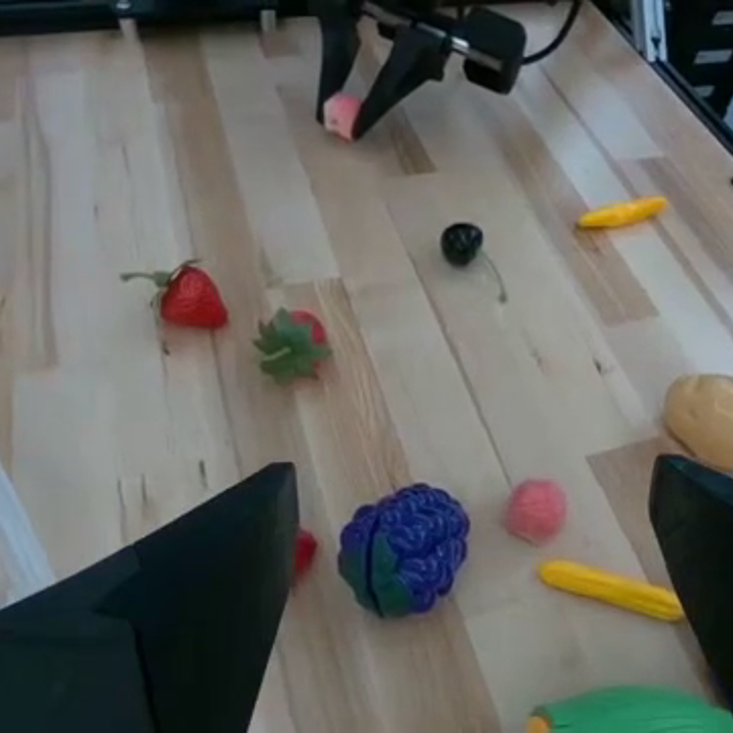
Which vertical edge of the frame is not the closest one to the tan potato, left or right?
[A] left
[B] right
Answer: A
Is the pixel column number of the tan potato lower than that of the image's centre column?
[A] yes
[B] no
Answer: B
